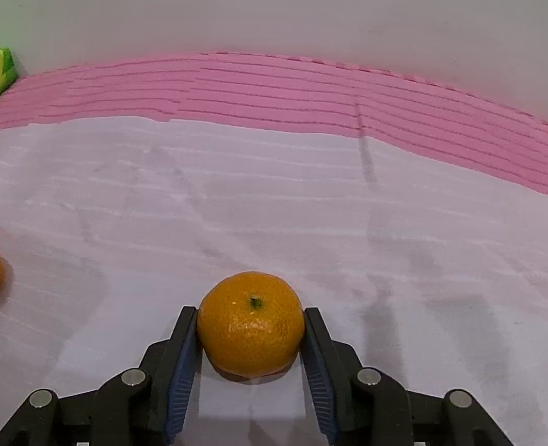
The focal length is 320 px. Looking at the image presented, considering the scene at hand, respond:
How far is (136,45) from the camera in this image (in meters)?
0.305

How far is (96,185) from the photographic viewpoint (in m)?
0.171

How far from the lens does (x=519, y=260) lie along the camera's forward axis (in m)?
0.152

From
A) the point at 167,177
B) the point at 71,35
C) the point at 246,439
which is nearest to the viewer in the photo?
the point at 246,439

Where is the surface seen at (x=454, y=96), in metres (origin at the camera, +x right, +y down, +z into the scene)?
(0.195, -0.135, 0.282)

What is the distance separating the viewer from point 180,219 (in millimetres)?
157

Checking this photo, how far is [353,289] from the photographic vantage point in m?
0.134

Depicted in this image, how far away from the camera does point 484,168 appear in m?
0.214

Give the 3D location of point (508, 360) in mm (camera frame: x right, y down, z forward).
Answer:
(111, 61, 108)

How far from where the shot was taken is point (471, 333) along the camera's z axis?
4.60 inches

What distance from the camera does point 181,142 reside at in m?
0.202

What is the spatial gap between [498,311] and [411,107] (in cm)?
19.9

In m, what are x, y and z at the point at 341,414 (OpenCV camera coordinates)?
(0.017, 0.047, 0.067)

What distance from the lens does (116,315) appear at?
0.120 meters

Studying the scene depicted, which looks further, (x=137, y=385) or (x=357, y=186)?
(x=357, y=186)

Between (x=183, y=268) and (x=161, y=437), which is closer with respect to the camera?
(x=161, y=437)

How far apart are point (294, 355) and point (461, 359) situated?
75 mm

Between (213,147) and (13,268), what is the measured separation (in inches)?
5.65

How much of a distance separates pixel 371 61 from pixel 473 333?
0.289m

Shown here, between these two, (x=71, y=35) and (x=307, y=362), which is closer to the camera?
(x=307, y=362)

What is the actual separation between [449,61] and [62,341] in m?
0.409

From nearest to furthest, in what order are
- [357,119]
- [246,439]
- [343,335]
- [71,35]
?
1. [246,439]
2. [343,335]
3. [357,119]
4. [71,35]

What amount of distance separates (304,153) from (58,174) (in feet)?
0.545
